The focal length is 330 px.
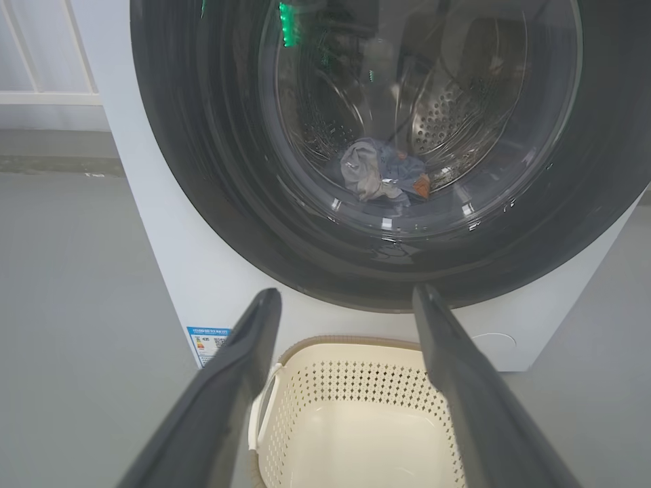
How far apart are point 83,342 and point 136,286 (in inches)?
5.55

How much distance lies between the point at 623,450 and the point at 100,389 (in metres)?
0.83

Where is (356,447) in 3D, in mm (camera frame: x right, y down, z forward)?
(48, 307, 495)

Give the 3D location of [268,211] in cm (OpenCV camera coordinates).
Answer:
(-5.8, -3.4, 34.9)

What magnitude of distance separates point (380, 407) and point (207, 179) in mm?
432

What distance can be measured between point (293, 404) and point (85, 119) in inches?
42.23

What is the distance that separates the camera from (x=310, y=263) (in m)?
0.38

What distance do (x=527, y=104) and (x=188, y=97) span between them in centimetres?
32.8

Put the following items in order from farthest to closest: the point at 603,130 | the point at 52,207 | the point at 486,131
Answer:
1. the point at 52,207
2. the point at 486,131
3. the point at 603,130

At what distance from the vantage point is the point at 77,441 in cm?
49.8

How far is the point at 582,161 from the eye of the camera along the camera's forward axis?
287mm

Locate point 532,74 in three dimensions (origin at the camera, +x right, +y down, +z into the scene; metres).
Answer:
(0.205, -0.168, 0.299)

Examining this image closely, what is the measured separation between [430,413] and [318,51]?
526 millimetres

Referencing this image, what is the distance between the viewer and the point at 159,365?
0.60 m

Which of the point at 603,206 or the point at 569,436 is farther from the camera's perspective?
the point at 569,436

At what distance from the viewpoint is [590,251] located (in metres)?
0.39

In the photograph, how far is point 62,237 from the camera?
2.723 feet

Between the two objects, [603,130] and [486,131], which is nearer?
[603,130]

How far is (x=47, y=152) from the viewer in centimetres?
97.5

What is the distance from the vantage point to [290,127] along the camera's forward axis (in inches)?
13.81

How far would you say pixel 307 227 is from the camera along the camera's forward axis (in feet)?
1.20

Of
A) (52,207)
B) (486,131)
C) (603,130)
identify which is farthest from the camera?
(52,207)
